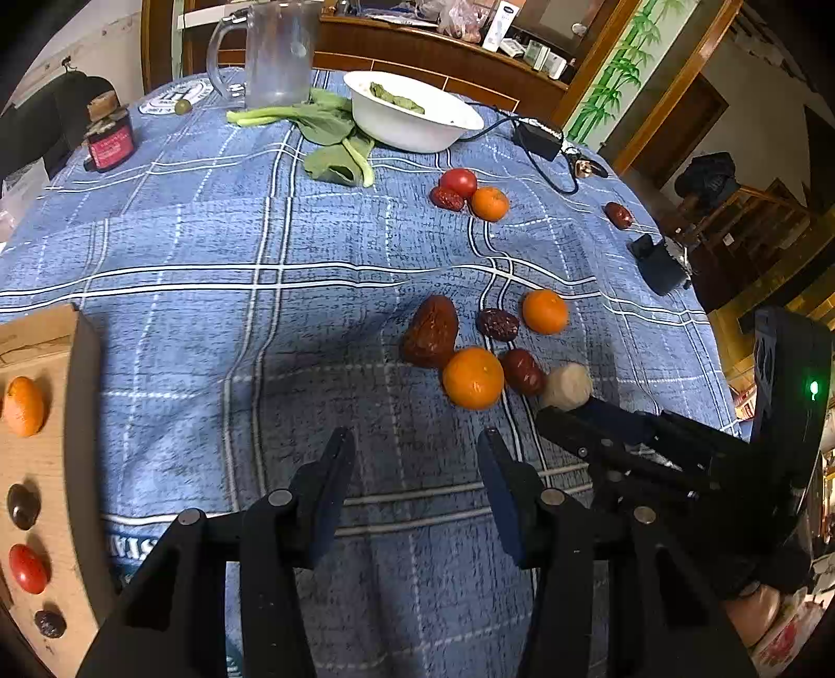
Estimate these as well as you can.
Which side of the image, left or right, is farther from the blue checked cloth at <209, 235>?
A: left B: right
B

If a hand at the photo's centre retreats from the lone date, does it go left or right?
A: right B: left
B

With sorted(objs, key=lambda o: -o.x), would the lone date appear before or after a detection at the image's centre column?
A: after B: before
B

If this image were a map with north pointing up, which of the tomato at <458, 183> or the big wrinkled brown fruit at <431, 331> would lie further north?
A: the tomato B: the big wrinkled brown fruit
A

